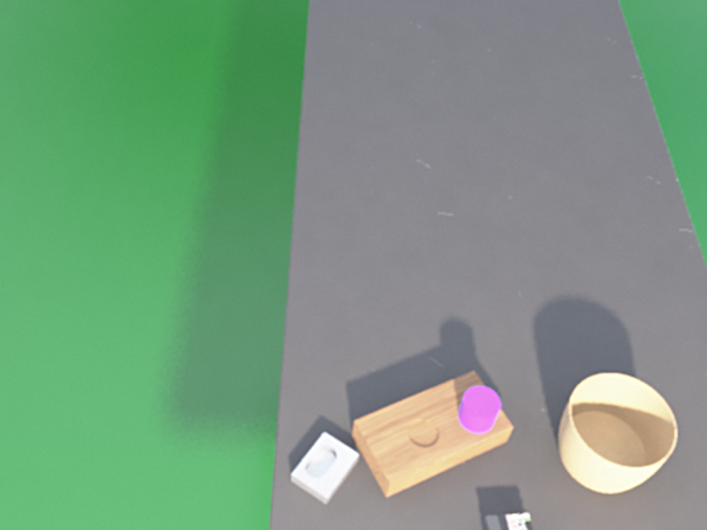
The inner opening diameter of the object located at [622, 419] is 4.4 inches.
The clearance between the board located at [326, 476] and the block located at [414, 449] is 0.3 inches.
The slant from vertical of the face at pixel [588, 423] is 90°.
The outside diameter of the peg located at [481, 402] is 1.6 inches.
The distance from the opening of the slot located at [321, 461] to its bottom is 0.5 inches.
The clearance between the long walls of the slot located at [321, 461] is 0.9 inches.
